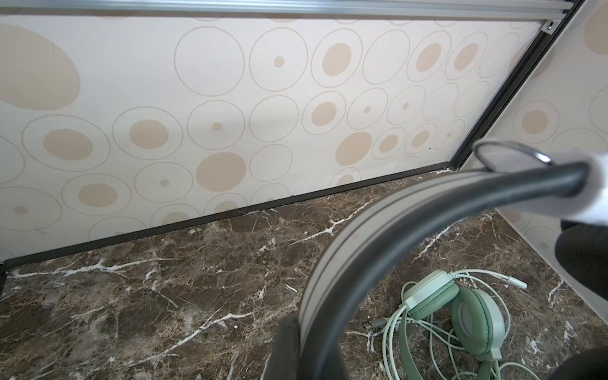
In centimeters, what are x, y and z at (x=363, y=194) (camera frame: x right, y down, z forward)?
(16.0, 1.1, 71.4)

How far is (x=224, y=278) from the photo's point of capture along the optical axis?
524 mm

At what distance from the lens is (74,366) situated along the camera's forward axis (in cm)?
41.0

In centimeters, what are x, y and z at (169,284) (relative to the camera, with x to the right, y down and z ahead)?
(-25.1, 16.5, 50.2)

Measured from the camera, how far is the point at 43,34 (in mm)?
307

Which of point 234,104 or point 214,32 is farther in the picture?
point 234,104

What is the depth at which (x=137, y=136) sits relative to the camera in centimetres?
44.0

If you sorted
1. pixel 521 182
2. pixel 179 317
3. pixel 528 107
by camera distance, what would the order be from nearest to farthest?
pixel 521 182
pixel 179 317
pixel 528 107

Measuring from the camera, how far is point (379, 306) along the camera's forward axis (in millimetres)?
536

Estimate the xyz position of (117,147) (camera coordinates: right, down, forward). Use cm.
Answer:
(-31.1, -6.7, 44.0)

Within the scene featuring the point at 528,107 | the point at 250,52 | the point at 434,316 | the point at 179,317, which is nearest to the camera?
the point at 250,52

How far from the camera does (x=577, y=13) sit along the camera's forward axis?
0.571m

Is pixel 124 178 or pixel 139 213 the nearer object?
pixel 124 178

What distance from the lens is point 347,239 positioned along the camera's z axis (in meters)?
0.080

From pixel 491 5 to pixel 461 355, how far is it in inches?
24.12

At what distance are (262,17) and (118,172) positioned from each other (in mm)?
352

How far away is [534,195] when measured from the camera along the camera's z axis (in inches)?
2.66

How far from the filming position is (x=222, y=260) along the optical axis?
0.545 metres

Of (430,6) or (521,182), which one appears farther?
(430,6)

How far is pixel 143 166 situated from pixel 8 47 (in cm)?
22.0

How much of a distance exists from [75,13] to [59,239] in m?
0.410

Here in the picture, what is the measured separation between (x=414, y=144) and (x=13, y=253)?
3.067 ft

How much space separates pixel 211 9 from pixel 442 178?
1.173 ft
